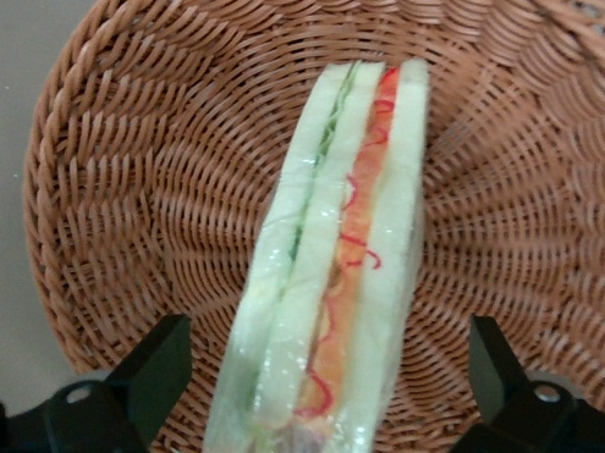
<question>Guess how far the sandwich @ <341, 275> is from the lens.
A. 15 cm
B. 35 cm
C. 23 cm</question>
<answer>A. 15 cm</answer>
<question>Right or left: which way to slide the gripper toward the basket @ <158, 153>?
A. left
B. right</question>
<answer>A. left</answer>
<question>how far ahead along the gripper direction is the basket @ <158, 153>
A. 9 cm
B. 17 cm</question>
<answer>A. 9 cm</answer>
<question>Report the horizontal and vertical correction that brings the gripper in line with the sandwich @ <341, 275>.
A. right 0 cm and down 2 cm
B. right 0 cm and up 2 cm</question>
<answer>B. right 0 cm and up 2 cm</answer>
